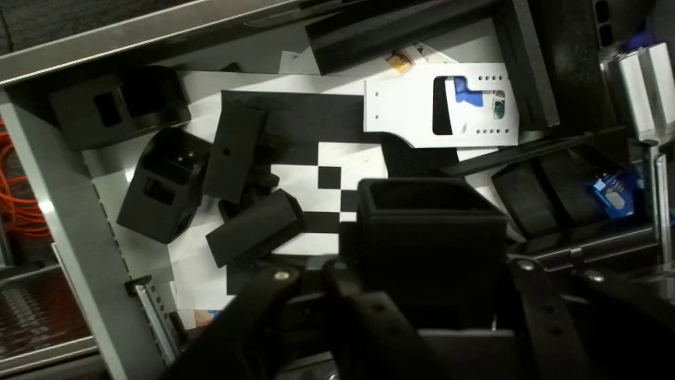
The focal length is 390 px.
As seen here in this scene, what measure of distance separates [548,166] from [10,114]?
0.424 metres

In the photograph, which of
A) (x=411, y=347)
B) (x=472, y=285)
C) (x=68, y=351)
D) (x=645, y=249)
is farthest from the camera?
(x=68, y=351)

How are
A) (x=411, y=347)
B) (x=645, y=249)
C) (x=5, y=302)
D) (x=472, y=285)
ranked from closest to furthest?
1. (x=411, y=347)
2. (x=472, y=285)
3. (x=645, y=249)
4. (x=5, y=302)

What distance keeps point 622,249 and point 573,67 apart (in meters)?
0.152

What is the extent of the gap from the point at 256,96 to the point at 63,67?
13.5cm

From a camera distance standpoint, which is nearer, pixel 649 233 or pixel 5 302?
pixel 649 233

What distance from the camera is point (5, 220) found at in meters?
1.024

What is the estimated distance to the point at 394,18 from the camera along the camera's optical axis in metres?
0.286

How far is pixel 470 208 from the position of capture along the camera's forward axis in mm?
139

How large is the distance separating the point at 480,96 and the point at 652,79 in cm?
12.7

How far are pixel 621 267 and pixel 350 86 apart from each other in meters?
0.267

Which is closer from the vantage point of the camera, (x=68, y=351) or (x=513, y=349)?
(x=513, y=349)

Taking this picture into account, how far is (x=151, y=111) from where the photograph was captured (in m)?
0.303

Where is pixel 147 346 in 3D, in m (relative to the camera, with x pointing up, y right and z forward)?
(-0.143, -0.178, 0.360)

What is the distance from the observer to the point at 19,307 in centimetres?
87.7

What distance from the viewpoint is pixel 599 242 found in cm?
31.5

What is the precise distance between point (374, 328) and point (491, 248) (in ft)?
0.185

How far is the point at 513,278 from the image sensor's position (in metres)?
0.119

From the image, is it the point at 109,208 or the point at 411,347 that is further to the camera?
the point at 109,208

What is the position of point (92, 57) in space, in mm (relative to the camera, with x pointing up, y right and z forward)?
(91, -166, 260)

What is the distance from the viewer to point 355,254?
0.135 m

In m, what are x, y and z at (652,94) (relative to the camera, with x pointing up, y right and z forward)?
(0.078, 0.247, 0.306)
